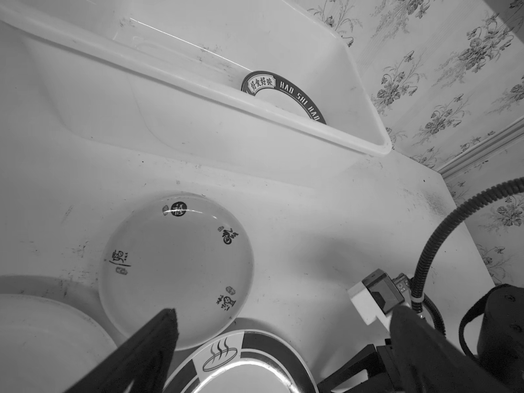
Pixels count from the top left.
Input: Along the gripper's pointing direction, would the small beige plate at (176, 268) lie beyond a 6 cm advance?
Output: yep
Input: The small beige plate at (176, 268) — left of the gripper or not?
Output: yep
